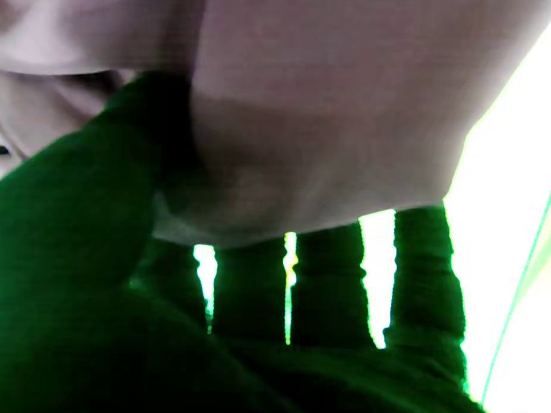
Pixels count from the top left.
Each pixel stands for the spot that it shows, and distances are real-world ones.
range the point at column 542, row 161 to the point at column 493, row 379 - 0.268 m.
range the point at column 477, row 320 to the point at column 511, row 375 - 0.071 m.
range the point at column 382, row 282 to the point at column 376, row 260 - 0.030 m.
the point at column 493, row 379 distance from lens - 0.425 m.
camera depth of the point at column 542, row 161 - 0.386 m.
